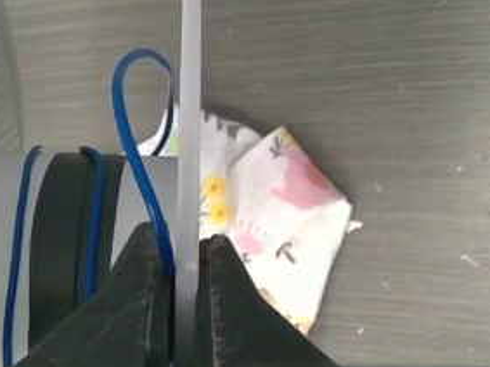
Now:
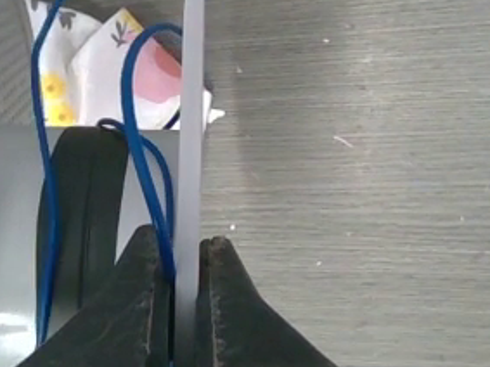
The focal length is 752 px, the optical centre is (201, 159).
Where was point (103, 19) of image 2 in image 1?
[263, 134]
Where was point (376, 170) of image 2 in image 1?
out of view
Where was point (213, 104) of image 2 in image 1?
[353, 216]
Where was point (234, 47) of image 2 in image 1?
[375, 167]
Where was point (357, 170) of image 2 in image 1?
[482, 289]
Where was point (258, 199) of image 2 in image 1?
[386, 307]
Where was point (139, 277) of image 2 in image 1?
on the gripper
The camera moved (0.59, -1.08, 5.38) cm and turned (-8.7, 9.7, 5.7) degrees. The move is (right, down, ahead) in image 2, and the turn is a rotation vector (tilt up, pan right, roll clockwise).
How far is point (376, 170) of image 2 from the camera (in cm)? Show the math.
Same point in image 1: out of view, so can't triangulate
Estimated depth ~ 37.1 cm
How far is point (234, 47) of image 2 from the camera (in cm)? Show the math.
Same point in image 1: (375, 167)
Lens distortion: small
Corrected for the turn = (375, 167) rotated by (8.7, -9.7, -5.7) degrees = (240, 42)
Shift in x = 240 - 234 = 6 px, too small to triangulate
Estimated depth ~ 36.6 cm
